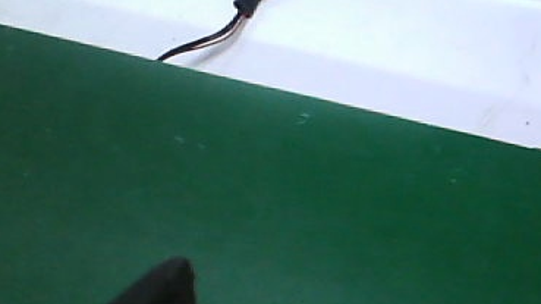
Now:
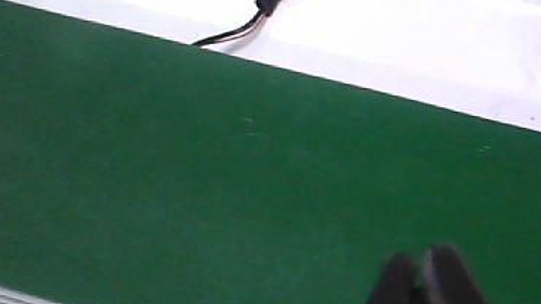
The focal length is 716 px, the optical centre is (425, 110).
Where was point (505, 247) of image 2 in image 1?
[495, 280]
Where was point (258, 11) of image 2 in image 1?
[237, 12]
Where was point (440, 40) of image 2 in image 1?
[429, 40]
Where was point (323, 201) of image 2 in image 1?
[301, 233]
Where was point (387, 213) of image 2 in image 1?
[370, 245]
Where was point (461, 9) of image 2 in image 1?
[451, 5]
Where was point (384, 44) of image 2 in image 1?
[370, 46]
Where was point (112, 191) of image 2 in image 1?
[76, 228]
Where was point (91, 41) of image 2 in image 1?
[53, 60]
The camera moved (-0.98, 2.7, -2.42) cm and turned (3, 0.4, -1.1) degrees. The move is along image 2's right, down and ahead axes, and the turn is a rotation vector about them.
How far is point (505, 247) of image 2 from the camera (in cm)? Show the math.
Match in image 1: (495, 280)
Lens distortion: small
With the camera's turn undone = (495, 280) rotated by (-3, -0.4, 1.1) degrees = (487, 321)
Disparity in y = 321 - 247 = 74 px
Pixels from centre = 321 - 110 = 211 px
Depth = (focal length * move down - pixels from centre * move ahead) / disparity = (716 * 2.7 - 211 * (-2.42)) / 74 = (1933.2 - (-510.62)) / 74 = 2443.82 / 74 = 33.0 cm
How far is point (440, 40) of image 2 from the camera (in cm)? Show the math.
Match in image 1: (429, 40)
Lens distortion: small
With the camera's turn undone = (429, 40) rotated by (-3, -0.4, 1.1) degrees = (425, 78)
Disparity in y = 78 - 40 = 38 px
Pixels from centre = 78 - 110 = -32 px
Depth = (focal length * move down - pixels from centre * move ahead) / disparity = (716 * 2.7 - (-32) * (-2.42)) / 38 = (1933.2 - 77.44) / 38 = 1855.76 / 38 = 48.8 cm
